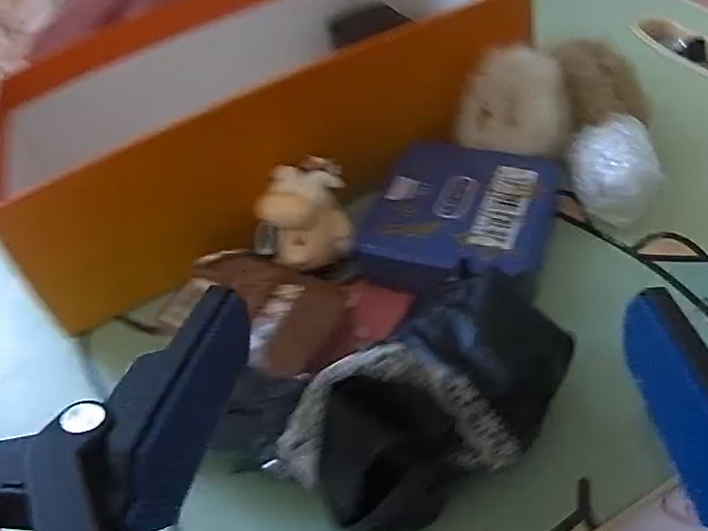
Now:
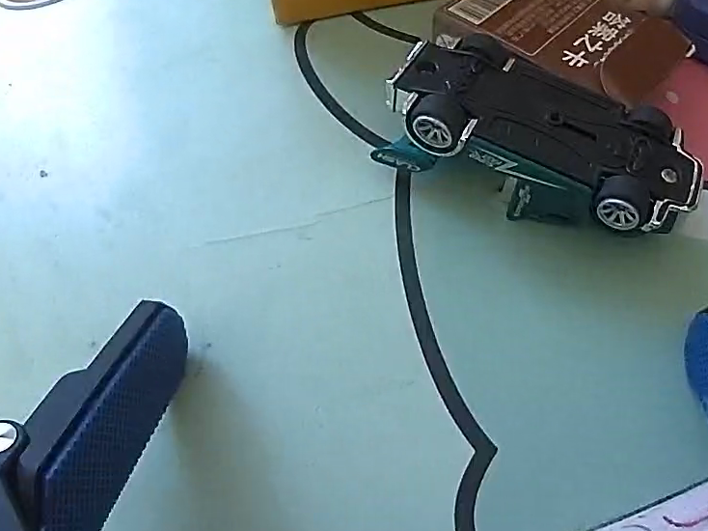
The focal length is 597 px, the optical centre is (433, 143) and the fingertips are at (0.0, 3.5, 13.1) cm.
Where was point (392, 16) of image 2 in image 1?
[145, 313]
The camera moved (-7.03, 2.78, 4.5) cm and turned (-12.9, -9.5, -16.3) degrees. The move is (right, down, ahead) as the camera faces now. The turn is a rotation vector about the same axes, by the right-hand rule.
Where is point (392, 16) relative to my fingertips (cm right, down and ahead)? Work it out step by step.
Match in image 1: (145, 313)
Lens distortion: too large to triangulate
Depth by eye ≈ 18.3 cm
Right of the camera = (x − centre x) × depth / focal length = (392 − 433) × 18.3 / 597 = -1.3 cm
Down from the camera = (y − centre y) × depth / focal length = (16 − 143) × 18.3 / 597 = -3.9 cm
Offset = (right, down, depth) − fingertips = (-1.3, -3.9, 18.3) − (0.0, 3.5, 13.1) = (-1.3, -7.4, 5.2) cm
Between the fingers? no
